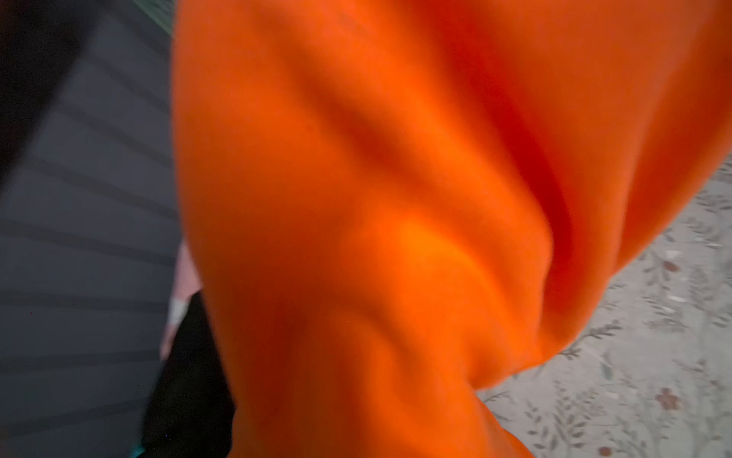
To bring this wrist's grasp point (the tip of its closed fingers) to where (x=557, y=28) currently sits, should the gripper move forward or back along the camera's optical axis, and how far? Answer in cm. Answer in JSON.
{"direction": "back", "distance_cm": 4.6}

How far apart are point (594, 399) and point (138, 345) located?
49.3 cm

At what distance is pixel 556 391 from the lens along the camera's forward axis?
0.233 meters

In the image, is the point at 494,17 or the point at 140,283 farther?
the point at 140,283

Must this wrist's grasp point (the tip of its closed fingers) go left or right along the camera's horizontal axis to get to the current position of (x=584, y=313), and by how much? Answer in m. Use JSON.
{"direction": "right", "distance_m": 0.069}

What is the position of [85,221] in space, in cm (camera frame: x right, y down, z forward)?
(-29.0, -0.6, 26.5)

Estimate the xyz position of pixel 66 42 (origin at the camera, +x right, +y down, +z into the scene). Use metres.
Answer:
(-0.280, -0.162, 0.239)

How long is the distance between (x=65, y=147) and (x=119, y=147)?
40mm

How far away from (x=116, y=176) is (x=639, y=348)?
0.534 m

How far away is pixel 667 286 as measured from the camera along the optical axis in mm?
224

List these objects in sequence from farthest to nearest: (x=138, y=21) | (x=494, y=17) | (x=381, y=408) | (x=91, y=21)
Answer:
(x=138, y=21) → (x=91, y=21) → (x=381, y=408) → (x=494, y=17)

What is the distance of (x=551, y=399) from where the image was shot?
0.765 feet

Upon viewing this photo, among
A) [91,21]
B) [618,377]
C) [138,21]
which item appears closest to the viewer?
[618,377]

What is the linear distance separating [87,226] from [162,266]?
8.6 centimetres

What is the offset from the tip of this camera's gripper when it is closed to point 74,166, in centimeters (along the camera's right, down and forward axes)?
(-28.9, -10.7, 15.8)

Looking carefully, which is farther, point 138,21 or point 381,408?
point 138,21

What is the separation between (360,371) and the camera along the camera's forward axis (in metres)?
0.060

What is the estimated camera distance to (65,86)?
0.241 metres

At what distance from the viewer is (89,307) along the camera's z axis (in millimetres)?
275

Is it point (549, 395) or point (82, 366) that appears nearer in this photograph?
point (549, 395)

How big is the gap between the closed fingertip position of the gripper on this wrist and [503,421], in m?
0.232

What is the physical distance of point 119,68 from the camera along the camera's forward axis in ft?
0.894

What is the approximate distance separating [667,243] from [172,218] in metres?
0.537

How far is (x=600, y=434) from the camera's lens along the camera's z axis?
214 mm

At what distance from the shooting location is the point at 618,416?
21.3 centimetres

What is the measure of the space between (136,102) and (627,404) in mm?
552

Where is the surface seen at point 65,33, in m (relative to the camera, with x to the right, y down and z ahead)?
(-0.280, -0.169, 0.238)
